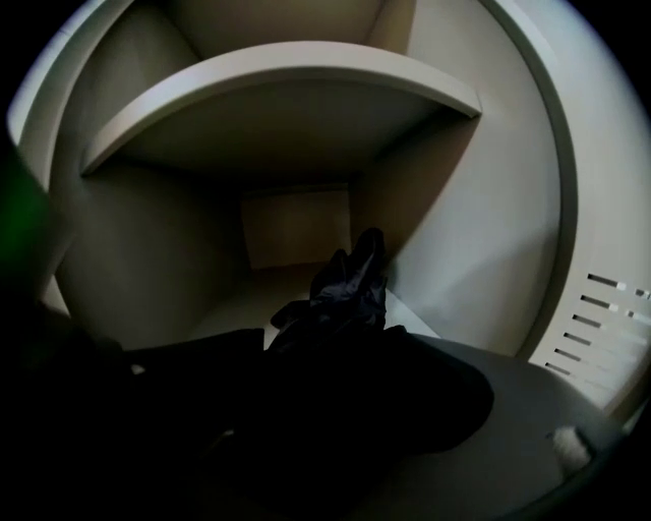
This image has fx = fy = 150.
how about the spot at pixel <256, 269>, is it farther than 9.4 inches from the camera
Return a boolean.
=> true
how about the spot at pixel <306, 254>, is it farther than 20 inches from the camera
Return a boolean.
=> false
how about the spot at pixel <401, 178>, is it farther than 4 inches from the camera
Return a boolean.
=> true
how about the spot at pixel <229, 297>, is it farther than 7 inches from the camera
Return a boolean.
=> true
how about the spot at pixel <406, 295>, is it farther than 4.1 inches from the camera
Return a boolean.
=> true
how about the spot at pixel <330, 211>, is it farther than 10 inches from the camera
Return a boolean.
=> true
